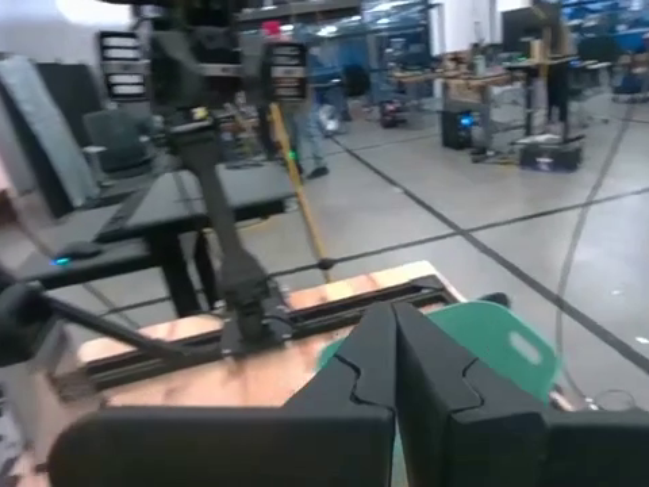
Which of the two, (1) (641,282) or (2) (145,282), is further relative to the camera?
(2) (145,282)

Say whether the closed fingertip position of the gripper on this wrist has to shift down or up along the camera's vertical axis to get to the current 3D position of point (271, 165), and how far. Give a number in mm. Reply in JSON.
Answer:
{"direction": "up", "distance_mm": 291}

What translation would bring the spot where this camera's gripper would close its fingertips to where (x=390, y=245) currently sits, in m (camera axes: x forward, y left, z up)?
(3.068, -0.465, 0.004)

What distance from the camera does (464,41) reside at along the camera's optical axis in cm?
585.8

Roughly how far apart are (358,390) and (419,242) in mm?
3147

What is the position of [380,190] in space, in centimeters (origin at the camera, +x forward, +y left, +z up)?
(435.7, -56.7, 53.4)

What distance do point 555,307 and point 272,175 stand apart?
1.623 m

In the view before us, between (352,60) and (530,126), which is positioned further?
(352,60)

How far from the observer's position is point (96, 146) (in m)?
4.645

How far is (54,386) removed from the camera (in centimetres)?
61.7

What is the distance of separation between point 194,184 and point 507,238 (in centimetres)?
225.1

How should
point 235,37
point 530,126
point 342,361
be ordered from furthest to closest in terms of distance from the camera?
point 530,126
point 235,37
point 342,361

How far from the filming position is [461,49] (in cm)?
585.8

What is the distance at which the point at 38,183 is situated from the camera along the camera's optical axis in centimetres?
480.6

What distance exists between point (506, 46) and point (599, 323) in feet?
11.614

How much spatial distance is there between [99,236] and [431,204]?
2.954 metres

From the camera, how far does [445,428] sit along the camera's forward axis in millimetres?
62

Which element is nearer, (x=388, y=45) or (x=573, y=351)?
(x=573, y=351)

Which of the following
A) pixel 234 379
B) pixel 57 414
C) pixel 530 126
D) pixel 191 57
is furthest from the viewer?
pixel 530 126

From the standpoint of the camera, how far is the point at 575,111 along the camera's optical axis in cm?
498.0

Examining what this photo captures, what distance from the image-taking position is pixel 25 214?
5241 mm

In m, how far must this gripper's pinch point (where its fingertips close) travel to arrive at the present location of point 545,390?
0.457

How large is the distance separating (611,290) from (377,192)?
2471mm

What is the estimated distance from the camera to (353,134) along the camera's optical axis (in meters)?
7.113

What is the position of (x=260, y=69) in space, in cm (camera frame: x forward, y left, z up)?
(40.8, 5.8, 16.0)

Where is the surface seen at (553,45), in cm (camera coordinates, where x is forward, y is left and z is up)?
(406.9, -222.3, 192.2)

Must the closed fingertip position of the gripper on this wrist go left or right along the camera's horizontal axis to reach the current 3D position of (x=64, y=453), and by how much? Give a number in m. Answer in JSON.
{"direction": "left", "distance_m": 0.039}
